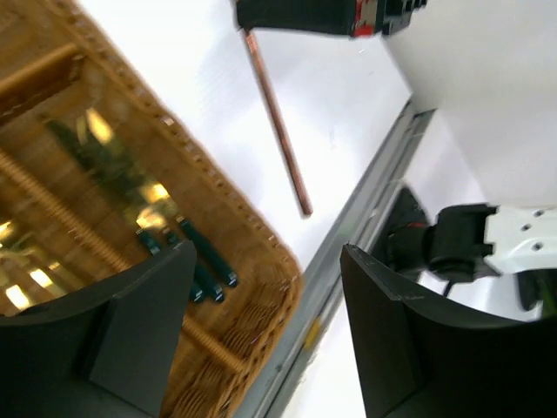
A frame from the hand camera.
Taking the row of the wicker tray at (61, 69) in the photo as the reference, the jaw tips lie below it.
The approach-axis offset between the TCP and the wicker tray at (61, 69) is 6 inches.
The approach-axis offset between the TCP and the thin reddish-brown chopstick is 5 inches.
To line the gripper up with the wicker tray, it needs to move 6 inches left.
